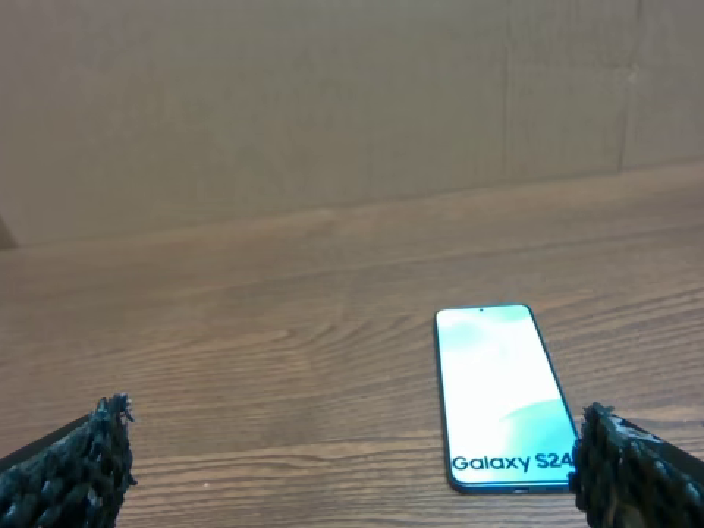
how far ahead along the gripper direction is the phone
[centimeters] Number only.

13.7

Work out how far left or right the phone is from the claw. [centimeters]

8.9 right

